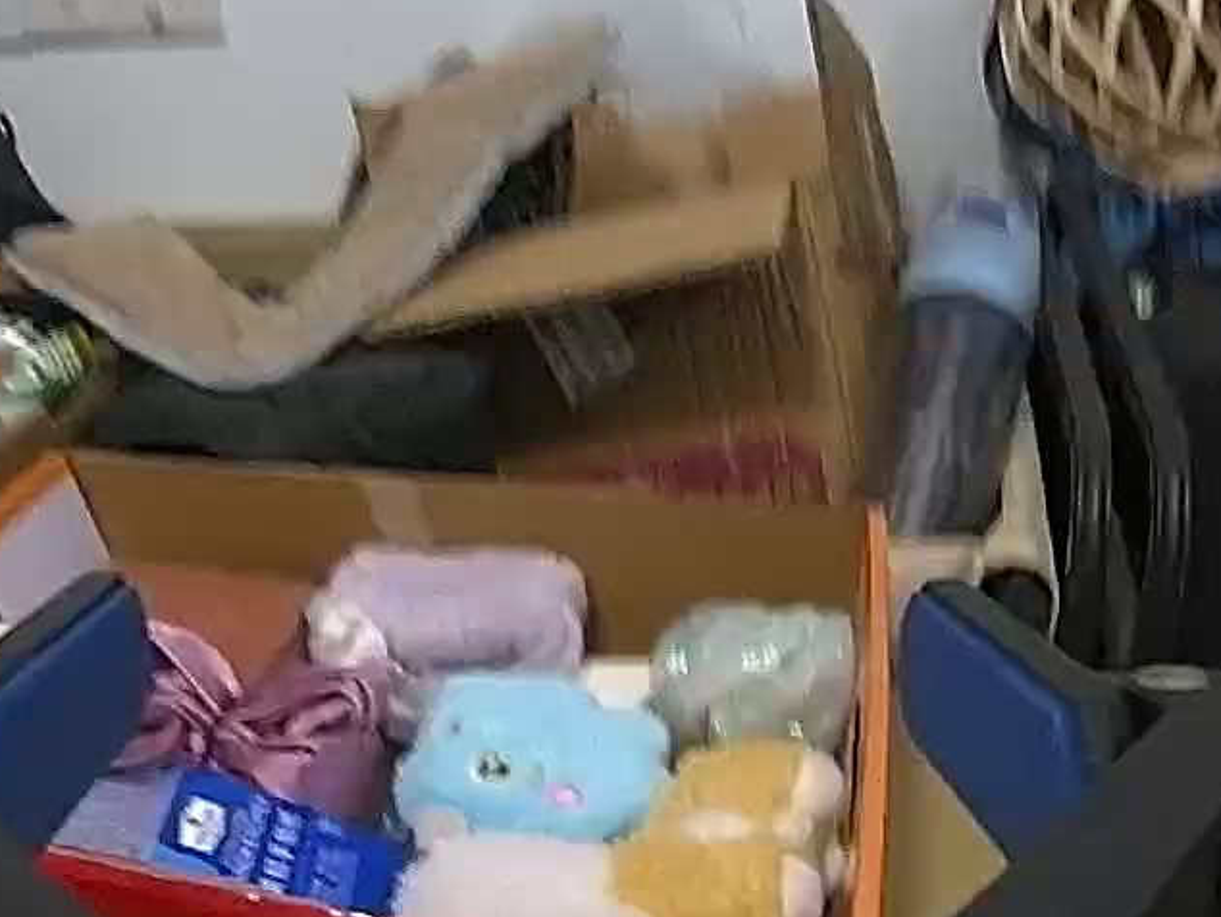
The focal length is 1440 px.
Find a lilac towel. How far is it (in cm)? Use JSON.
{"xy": [461, 607], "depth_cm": 49.2}
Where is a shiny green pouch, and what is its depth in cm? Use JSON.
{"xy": [750, 655], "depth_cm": 44.1}
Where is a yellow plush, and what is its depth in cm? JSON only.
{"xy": [730, 838], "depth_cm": 35.5}
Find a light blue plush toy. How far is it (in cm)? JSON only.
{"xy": [528, 756], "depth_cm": 42.4}
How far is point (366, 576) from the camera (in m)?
0.51
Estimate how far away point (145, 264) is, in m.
0.72
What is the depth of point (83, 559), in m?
0.55
